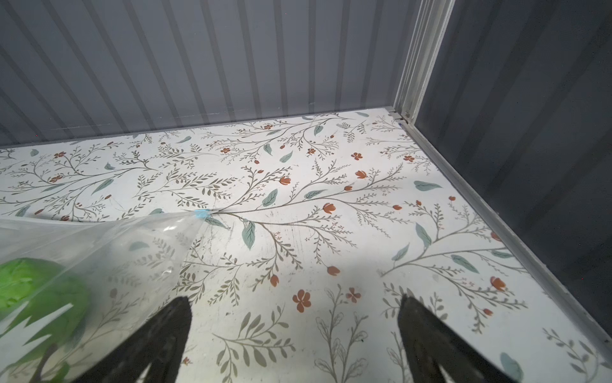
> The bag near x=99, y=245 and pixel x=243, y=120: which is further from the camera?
Pixel x=243, y=120 is the more distant one.
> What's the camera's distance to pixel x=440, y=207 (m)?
The depth is 0.252 m.
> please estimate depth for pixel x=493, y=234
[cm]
Estimated at 22.5 cm.
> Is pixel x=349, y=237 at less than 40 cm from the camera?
Yes
